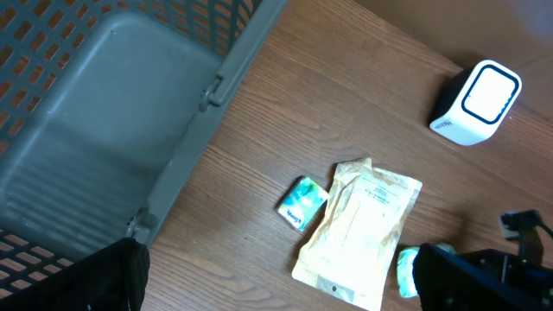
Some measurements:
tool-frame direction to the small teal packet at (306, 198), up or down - Down.
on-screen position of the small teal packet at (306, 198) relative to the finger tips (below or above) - Above.
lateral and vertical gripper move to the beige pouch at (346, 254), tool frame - Right 0.108 m; down 0.257 m.
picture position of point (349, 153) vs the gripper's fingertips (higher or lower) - Higher.
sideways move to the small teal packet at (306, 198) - Right 0.045 m.
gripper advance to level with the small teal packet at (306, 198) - 0.295 m.
